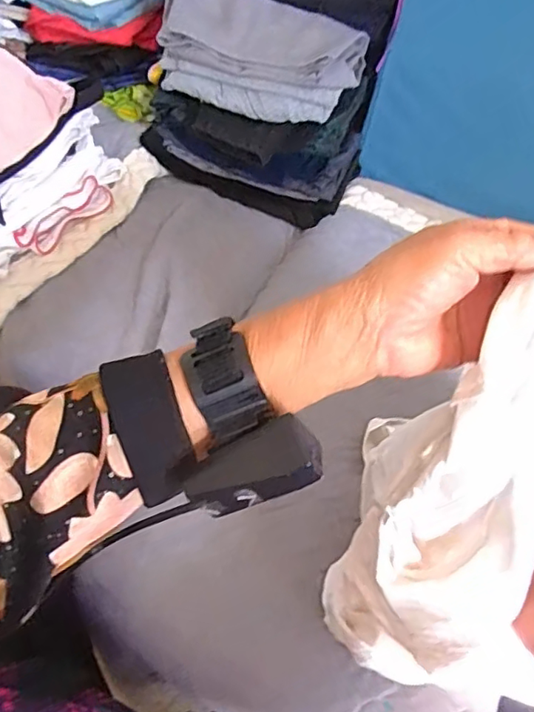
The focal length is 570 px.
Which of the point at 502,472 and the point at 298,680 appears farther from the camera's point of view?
the point at 298,680

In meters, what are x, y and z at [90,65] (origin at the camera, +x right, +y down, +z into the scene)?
(-0.256, -0.422, 0.823)

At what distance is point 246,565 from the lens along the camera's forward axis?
505 mm

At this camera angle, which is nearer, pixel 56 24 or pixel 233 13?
pixel 233 13

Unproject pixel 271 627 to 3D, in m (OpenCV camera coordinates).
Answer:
(0.004, 0.231, 0.480)

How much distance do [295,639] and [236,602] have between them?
59 millimetres

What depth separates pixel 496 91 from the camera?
73.9 centimetres

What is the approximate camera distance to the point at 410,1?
694 mm

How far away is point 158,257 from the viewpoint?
0.71m

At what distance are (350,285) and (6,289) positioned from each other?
0.49 meters

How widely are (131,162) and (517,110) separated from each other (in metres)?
0.52

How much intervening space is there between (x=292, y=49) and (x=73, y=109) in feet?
0.88

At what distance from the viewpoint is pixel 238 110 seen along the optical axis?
2.284 ft

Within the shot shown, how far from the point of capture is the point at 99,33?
789 mm

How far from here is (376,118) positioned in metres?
0.80

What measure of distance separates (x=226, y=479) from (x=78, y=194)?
0.55 m

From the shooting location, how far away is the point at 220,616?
48.6cm

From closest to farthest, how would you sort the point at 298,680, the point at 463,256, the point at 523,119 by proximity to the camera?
the point at 463,256 → the point at 298,680 → the point at 523,119

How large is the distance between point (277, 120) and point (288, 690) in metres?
0.60

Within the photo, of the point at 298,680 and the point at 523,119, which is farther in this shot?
the point at 523,119

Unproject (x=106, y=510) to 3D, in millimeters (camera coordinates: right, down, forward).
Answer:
(-87, 84, 305)

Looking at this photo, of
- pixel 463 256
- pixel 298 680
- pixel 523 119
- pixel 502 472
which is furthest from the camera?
pixel 523 119

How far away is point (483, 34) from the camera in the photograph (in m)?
0.70
